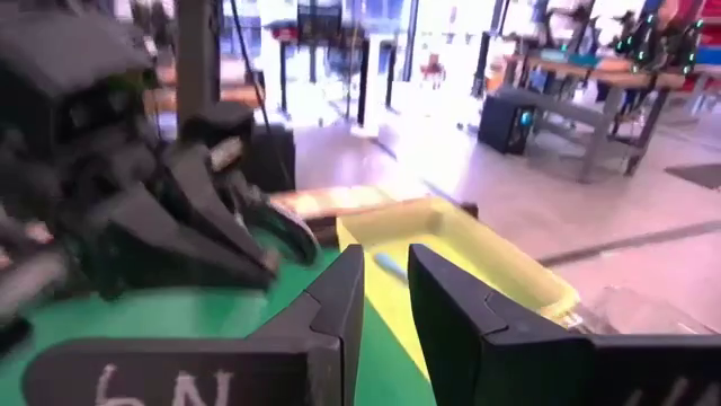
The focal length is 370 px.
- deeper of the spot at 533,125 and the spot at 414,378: spot at 533,125
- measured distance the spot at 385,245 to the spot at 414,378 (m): 0.22
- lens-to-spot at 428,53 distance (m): 4.65
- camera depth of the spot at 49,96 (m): 0.14
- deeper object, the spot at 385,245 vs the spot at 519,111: spot at 519,111
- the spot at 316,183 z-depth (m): 2.63
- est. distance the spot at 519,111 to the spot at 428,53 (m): 1.89
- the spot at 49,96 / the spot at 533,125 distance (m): 3.77
